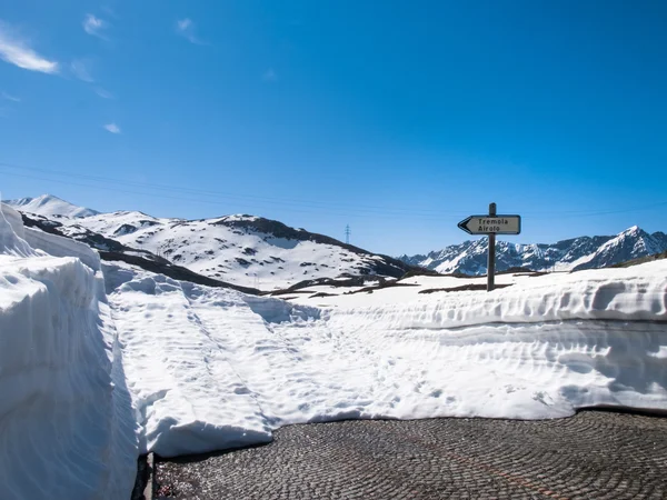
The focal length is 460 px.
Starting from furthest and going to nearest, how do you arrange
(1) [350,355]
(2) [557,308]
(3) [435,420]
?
(1) [350,355] > (2) [557,308] > (3) [435,420]

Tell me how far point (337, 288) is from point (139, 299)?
42.6 meters

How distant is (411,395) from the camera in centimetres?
880

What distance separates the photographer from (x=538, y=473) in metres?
5.09

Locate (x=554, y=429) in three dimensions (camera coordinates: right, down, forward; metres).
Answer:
(3.25, 2.65, 6.76)

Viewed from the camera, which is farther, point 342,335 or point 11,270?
point 342,335

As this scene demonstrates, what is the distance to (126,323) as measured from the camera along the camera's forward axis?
39.4 feet

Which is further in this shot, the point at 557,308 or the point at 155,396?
the point at 557,308

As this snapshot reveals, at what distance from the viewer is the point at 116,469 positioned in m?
4.68

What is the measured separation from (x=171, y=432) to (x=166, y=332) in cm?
576

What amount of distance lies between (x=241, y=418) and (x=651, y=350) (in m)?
6.68

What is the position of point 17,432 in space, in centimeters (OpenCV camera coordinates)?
(-221, 128, 321)

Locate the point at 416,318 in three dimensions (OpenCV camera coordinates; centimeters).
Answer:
(263, 217, 1456)

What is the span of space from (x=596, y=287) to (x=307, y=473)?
6.22 m

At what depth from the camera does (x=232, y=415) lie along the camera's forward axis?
7262 millimetres

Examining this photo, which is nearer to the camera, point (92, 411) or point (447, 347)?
point (92, 411)

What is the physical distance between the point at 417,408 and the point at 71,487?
19.4 ft

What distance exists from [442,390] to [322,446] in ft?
11.0

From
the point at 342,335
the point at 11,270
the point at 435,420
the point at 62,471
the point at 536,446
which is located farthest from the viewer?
the point at 342,335

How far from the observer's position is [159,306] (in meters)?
14.0

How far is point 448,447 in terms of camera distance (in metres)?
6.16

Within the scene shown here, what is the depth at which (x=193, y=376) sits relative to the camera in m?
8.84

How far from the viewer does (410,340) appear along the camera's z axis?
14.1 meters
